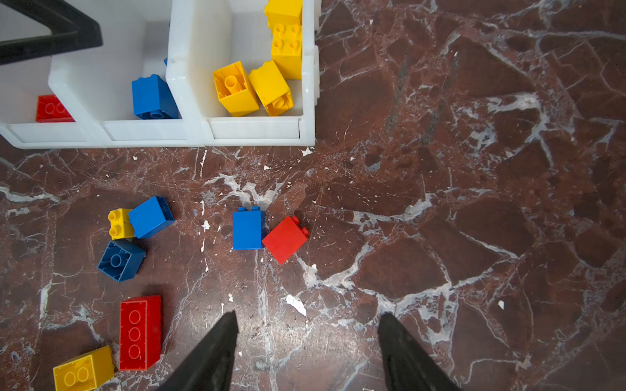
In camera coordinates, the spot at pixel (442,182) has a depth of 235 mm.
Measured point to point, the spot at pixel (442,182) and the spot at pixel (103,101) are 375 mm apart.
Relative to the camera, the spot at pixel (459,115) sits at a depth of 240 mm.
